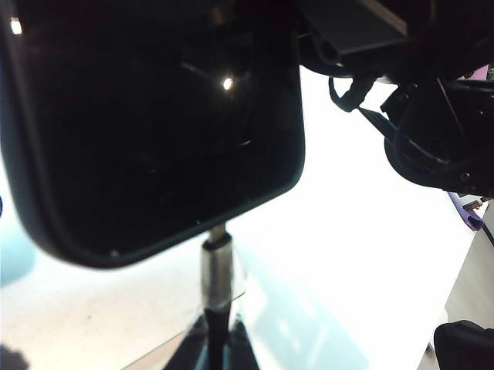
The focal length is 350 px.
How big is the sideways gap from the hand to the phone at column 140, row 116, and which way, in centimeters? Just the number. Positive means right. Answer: -1.2
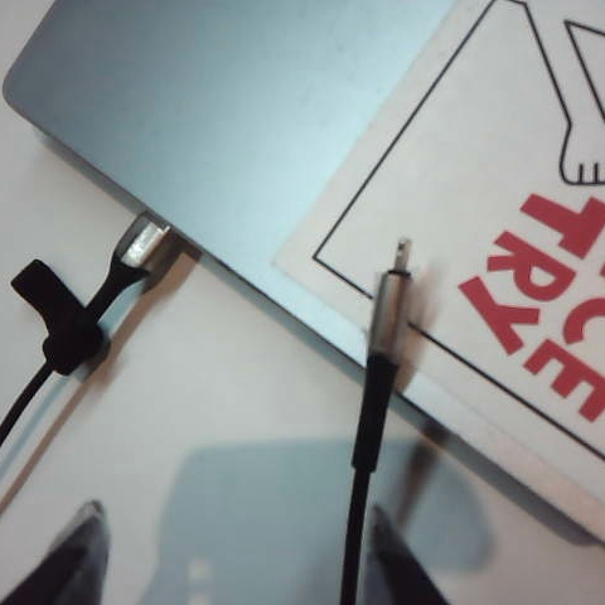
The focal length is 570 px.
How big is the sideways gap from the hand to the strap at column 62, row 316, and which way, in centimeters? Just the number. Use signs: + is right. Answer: -6.5
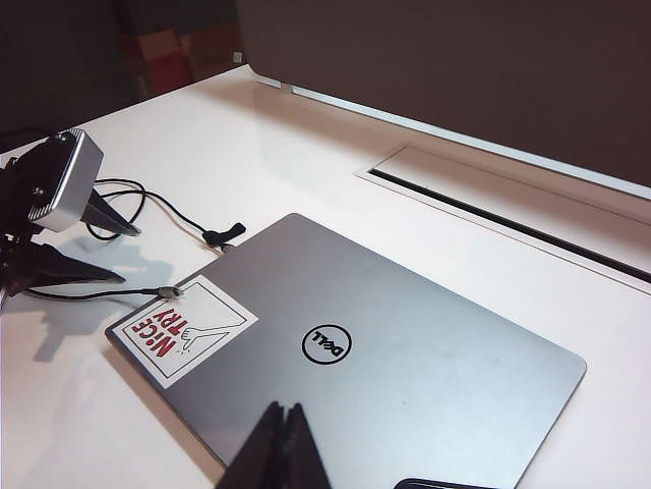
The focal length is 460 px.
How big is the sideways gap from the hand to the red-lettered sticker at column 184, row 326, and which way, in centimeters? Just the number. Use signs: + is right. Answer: -12.2
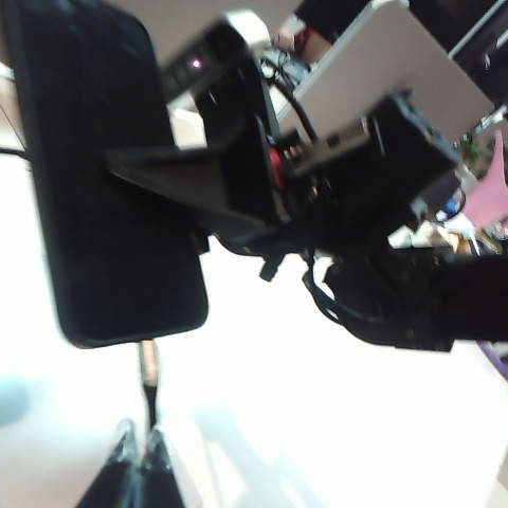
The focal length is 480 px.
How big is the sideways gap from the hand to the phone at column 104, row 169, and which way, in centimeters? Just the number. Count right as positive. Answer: -2.8
